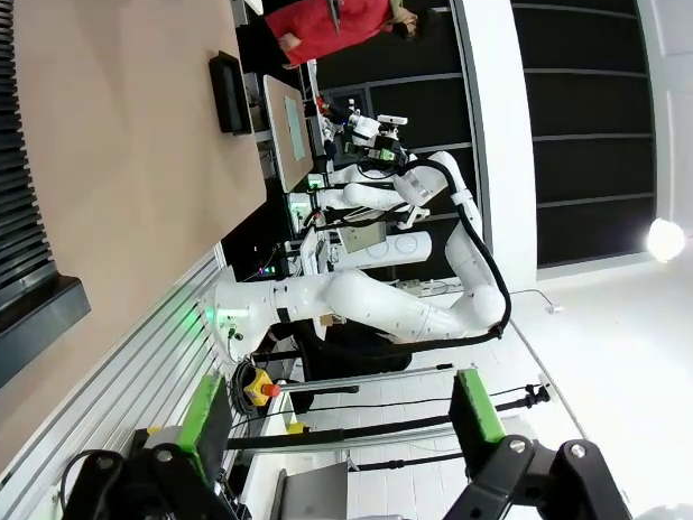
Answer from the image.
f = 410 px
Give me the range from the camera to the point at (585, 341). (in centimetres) 362.0 centimetres
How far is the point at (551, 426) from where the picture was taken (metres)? 2.690 metres
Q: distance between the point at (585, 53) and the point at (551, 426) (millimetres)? 4541 millimetres
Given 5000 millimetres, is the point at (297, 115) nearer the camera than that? Yes
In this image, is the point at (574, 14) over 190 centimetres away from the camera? Yes
